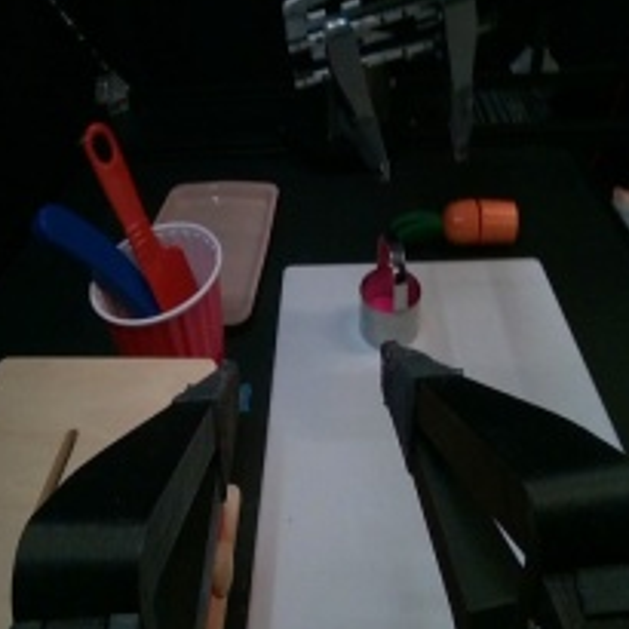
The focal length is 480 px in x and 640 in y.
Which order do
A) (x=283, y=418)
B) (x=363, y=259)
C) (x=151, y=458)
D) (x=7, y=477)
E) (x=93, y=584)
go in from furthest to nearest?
(x=363, y=259)
(x=283, y=418)
(x=7, y=477)
(x=151, y=458)
(x=93, y=584)

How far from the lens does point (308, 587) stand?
0.316 m

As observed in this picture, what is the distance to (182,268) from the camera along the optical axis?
0.401m

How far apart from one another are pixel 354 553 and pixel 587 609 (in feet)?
0.904

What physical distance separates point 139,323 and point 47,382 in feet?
0.203

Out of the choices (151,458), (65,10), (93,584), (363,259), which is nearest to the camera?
(93,584)

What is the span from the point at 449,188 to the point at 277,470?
0.376 meters

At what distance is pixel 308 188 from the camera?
628 mm

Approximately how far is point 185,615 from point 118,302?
29.5 cm

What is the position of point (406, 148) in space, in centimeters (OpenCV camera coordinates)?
(13.1, -17.7, 68.0)

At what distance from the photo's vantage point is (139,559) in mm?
69

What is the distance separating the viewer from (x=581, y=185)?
600 mm

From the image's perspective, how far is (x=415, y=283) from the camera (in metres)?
0.448

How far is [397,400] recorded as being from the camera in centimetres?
13.6

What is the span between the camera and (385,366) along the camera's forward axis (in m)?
0.144

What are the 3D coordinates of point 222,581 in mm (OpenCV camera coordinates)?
(-51, 111, 265)

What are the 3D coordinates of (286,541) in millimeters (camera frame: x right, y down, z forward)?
(-19, 119, 337)

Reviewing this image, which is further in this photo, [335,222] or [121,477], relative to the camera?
[335,222]

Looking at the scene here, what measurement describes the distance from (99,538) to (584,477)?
0.245ft

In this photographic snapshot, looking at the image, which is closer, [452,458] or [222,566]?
[452,458]

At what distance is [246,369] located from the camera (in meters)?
0.439

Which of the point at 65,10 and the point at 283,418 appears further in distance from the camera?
the point at 65,10

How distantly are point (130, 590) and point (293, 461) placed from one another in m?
0.312
